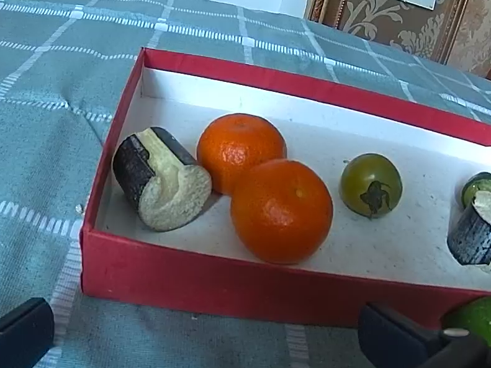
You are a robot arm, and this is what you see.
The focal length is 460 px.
### Leave the rightmost of the two items and take the other. Which one gets taken, the cucumber stub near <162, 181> or the green tomato near <369, 181>?
the cucumber stub

### In the horizontal range covered by the green tomato near <369, 181> and the cucumber stub, is the cucumber stub at the right or left end?
left

